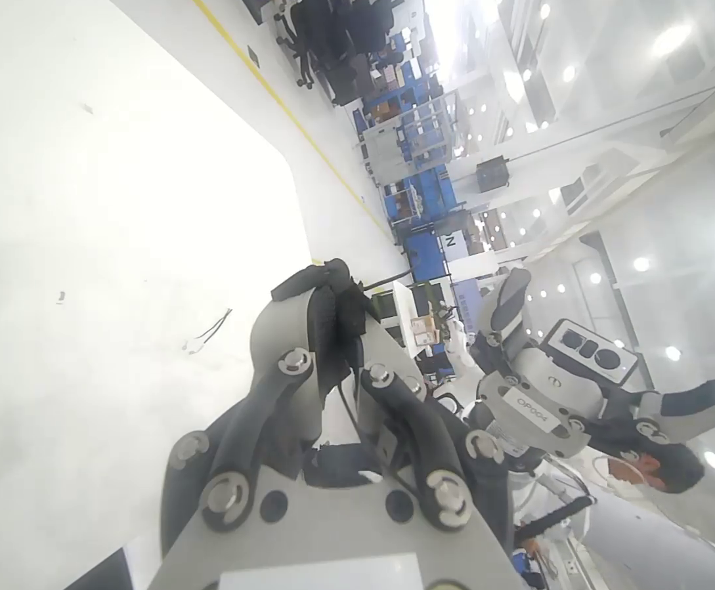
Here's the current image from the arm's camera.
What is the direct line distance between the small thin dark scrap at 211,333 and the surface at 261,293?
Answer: 0.14 metres
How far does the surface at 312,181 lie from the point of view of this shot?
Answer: 2.74 metres
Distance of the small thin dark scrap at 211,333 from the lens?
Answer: 0.37 metres
